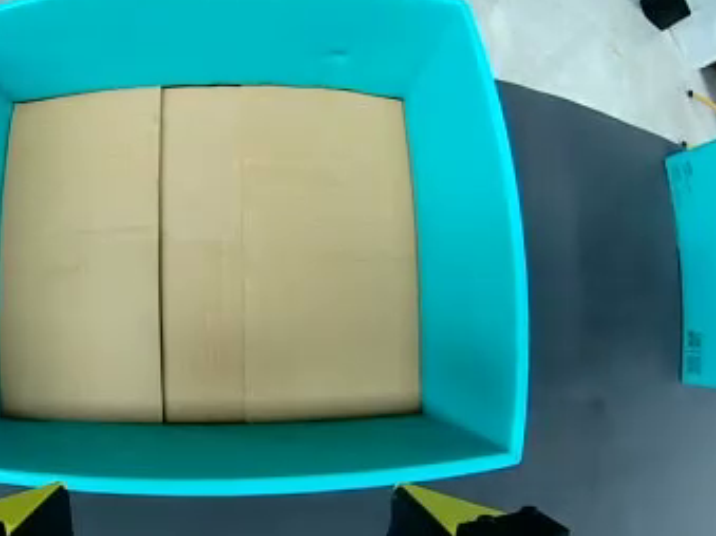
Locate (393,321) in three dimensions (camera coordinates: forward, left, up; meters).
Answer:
(0.366, -0.030, -0.043)

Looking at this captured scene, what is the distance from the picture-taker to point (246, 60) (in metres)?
0.32

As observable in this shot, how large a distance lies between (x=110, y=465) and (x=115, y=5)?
28.5 centimetres

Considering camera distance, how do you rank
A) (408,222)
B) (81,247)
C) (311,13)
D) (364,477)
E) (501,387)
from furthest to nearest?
(408,222), (81,247), (311,13), (501,387), (364,477)

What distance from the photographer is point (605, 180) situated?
0.47m

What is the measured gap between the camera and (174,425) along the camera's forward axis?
302 millimetres

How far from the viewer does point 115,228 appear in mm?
309

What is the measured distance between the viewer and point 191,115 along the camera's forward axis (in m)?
0.34

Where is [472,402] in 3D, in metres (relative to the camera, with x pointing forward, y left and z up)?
(0.285, -0.080, -0.086)

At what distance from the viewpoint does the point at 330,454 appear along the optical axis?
24.2cm

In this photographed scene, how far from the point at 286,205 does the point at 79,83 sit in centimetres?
20.7

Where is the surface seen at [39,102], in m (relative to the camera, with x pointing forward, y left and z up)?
(0.303, 0.267, 0.160)

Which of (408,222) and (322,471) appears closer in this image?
(322,471)

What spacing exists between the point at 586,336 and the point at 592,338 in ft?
0.04

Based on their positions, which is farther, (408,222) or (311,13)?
(408,222)

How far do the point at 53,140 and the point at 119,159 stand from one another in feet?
0.22

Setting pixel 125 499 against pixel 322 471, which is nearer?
pixel 322 471

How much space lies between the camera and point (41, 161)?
0.30m

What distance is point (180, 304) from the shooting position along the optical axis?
31.8 centimetres

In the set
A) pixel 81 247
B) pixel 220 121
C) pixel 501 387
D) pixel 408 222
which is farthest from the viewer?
pixel 408 222

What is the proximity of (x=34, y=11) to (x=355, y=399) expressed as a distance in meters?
0.37

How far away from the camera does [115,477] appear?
0.17 m

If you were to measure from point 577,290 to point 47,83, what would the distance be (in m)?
0.53
